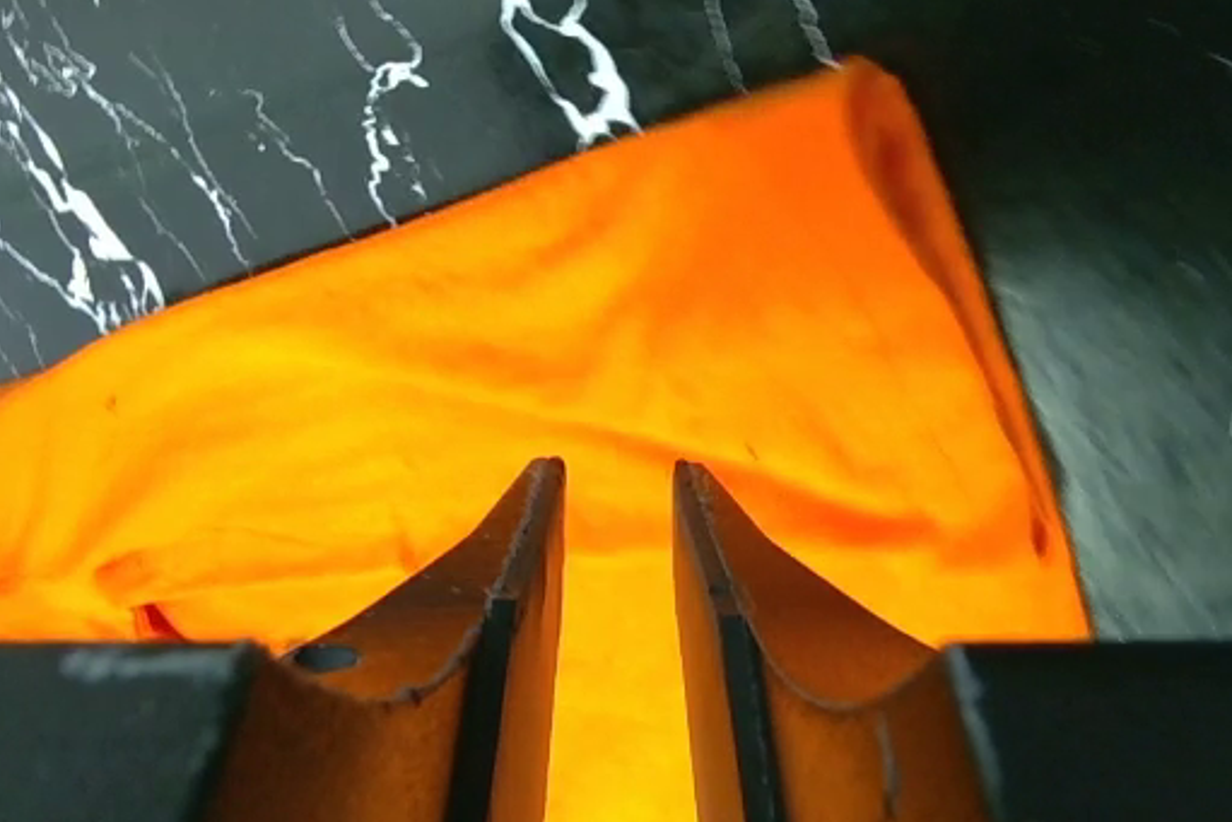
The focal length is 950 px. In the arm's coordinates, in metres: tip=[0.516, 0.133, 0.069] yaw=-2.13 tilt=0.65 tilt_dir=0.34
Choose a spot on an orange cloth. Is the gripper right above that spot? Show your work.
Orange cloth: at (738, 290)
Spot straight below the gripper: (757, 340)
Offset right in the image ≈ -0.004 m
Offset up in the image ≈ 0.010 m
Image right, in the arm's axes = (cos(yaw), sin(yaw)) = (cos(-2.13), sin(-2.13)) = (-0.531, -0.848)
Image up, in the arm's axes = (-sin(yaw), cos(yaw)) = (0.848, -0.531)
Move = offset right × image right + offset up × image up = -0.004 × (-0.531, -0.848) + 0.010 × (0.848, -0.531) = (0.011, -0.002) m
Target = tip + move = (0.516, 0.133) + (0.011, -0.002) = (0.527, 0.131) m
Distance to move = √(0.011² + (-0.002)²) = 0.011 m
Lined up (within 0.02 m)? 0.011 < 0.02, so yes
